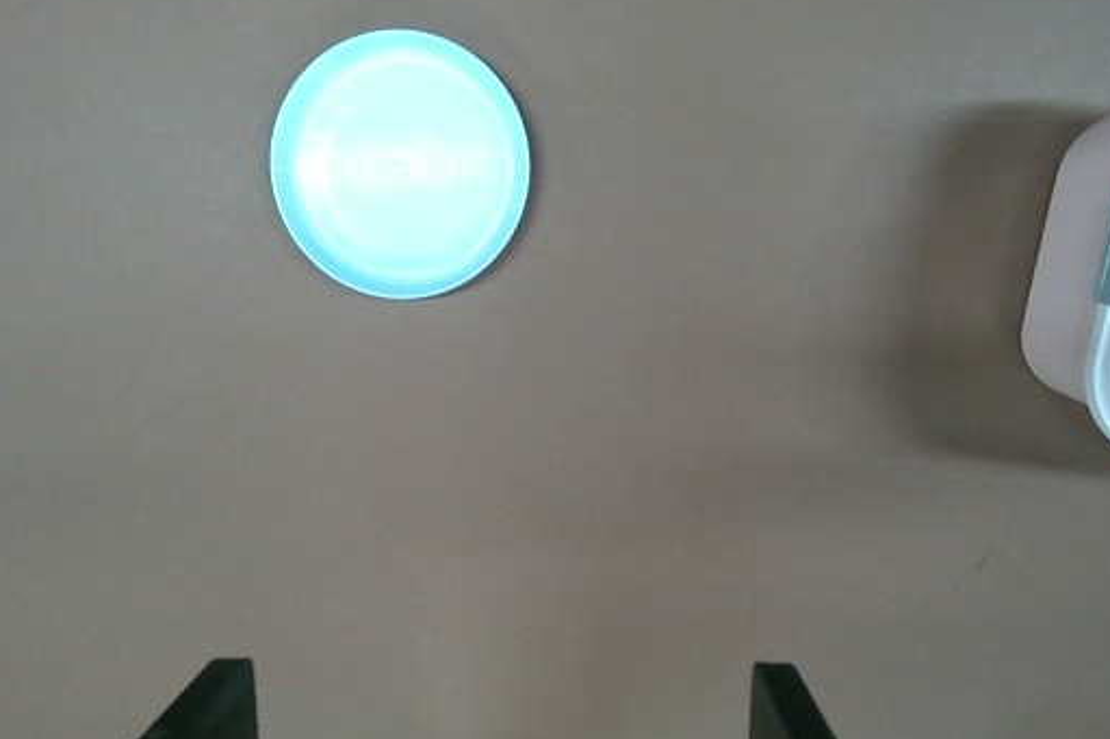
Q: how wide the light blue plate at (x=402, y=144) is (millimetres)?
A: 184
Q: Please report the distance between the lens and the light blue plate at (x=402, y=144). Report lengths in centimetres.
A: 60.0
